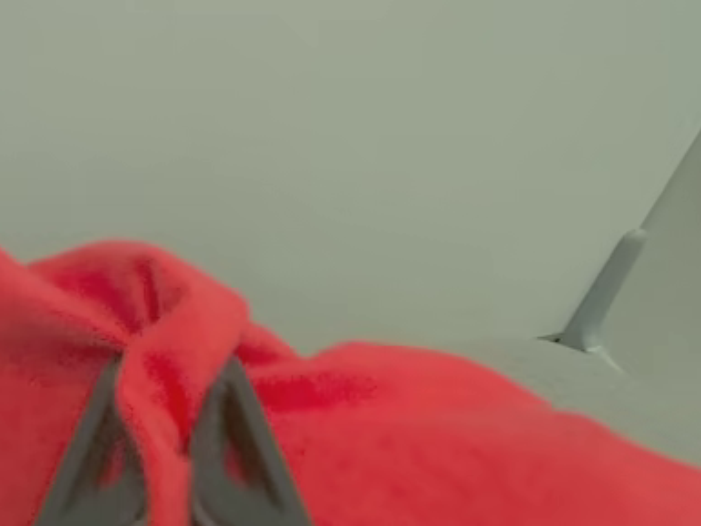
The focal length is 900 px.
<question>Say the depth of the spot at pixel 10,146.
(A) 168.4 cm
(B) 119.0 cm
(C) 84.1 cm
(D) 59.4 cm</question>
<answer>(D) 59.4 cm</answer>
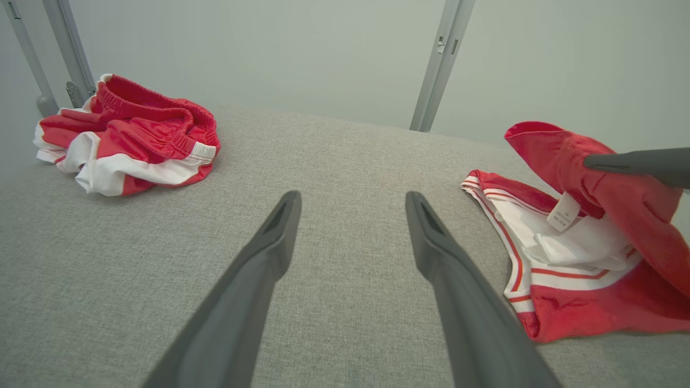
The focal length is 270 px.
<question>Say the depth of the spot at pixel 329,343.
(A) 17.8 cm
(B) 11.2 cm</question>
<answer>(A) 17.8 cm</answer>
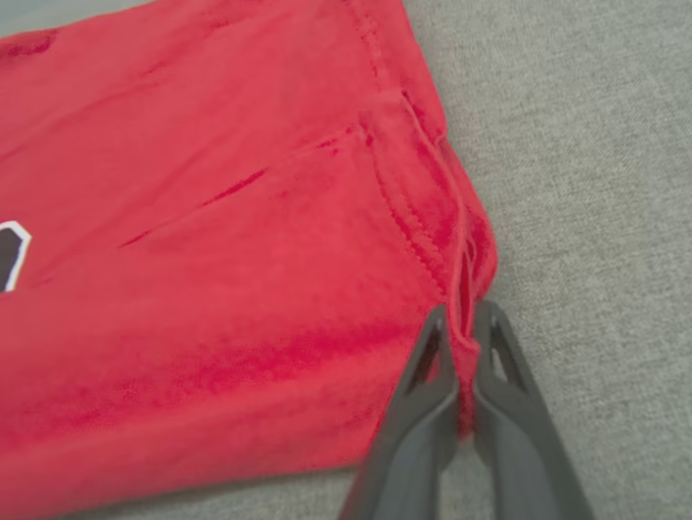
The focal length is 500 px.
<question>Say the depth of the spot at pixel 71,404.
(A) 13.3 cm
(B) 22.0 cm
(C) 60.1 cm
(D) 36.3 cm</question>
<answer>(A) 13.3 cm</answer>
